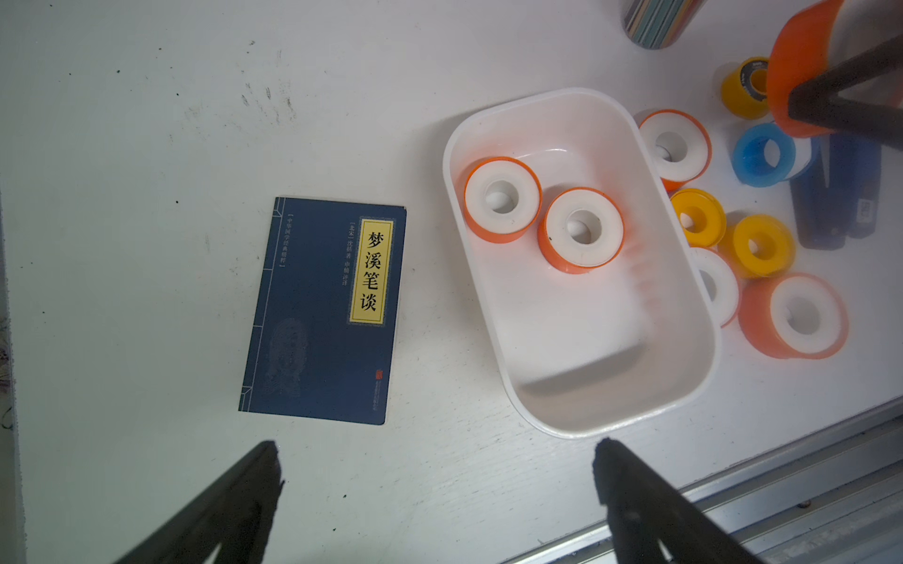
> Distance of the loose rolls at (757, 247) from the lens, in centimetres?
30.7 centimeters
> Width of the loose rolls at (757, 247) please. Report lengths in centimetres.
6.3 centimeters
